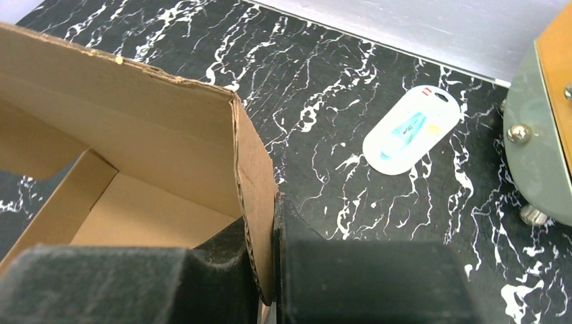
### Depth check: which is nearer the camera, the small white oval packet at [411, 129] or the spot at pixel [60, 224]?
spot at pixel [60, 224]

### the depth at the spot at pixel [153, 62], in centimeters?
47.2

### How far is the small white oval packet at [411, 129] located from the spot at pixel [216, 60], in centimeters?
31.5

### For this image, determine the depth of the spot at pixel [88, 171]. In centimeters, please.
32.9

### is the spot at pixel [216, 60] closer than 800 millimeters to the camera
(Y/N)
Y

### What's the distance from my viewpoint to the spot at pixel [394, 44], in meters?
0.468

